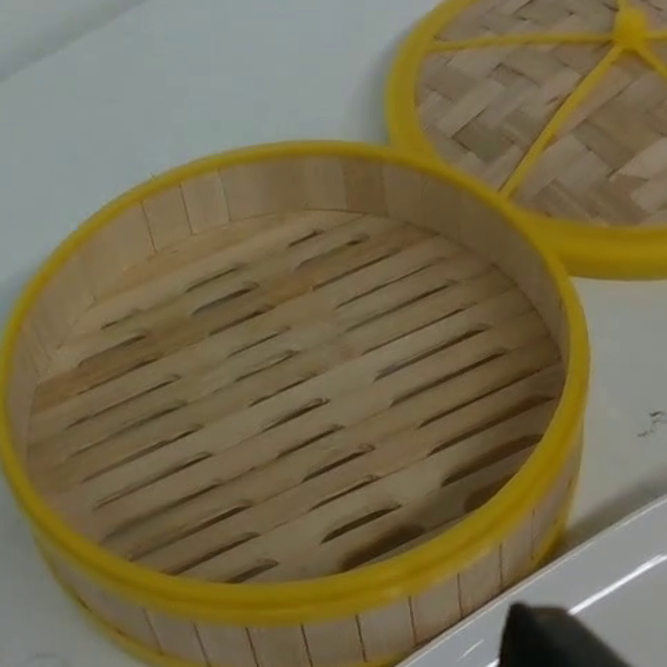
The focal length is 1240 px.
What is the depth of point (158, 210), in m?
0.544
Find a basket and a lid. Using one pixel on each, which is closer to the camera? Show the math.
Basket: pixel (289, 395), depth ≈ 50.1 cm
Lid: pixel (638, 80), depth ≈ 56.5 cm
Comparison: 50.1 < 56.5
Answer: basket
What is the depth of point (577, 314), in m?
0.456
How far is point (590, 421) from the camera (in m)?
0.500
